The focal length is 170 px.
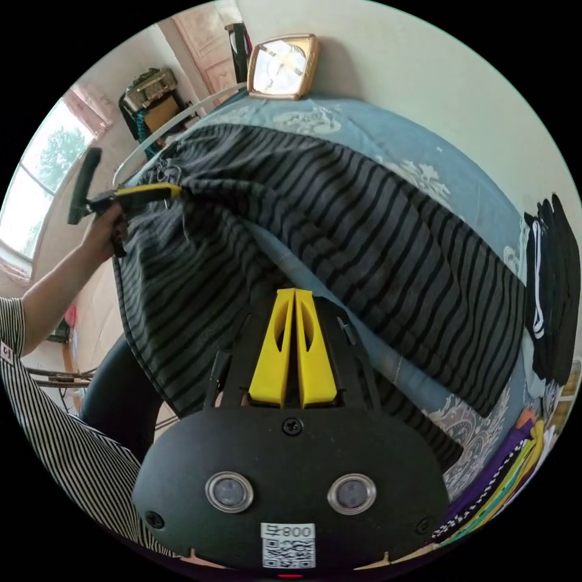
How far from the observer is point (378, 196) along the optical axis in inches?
9.77

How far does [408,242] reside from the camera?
22.0 centimetres

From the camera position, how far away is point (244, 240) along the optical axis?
262mm

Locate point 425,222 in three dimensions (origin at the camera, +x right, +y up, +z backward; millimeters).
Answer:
(233, 129, -230)

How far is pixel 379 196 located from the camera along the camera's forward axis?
24.7 centimetres

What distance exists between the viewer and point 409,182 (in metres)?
0.258

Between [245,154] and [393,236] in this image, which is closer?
[393,236]

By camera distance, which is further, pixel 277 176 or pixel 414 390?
pixel 277 176

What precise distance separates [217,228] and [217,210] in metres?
0.041

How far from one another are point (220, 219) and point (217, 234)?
0.033 m

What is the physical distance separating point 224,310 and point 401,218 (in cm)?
31.2

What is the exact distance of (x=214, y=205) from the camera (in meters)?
0.291

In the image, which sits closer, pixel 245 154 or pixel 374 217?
pixel 374 217

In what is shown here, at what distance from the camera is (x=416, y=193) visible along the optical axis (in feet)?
0.808

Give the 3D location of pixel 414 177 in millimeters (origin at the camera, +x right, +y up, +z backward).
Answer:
(289, 280, -284)

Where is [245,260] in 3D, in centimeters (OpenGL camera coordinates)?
(-7.3, 5.2, -25.1)

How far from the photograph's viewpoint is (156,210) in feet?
1.027

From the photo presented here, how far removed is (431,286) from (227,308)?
30.1cm

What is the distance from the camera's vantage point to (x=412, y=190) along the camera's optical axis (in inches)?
9.83

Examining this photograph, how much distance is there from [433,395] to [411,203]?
0.333 meters

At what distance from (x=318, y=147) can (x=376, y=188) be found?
18.5 cm
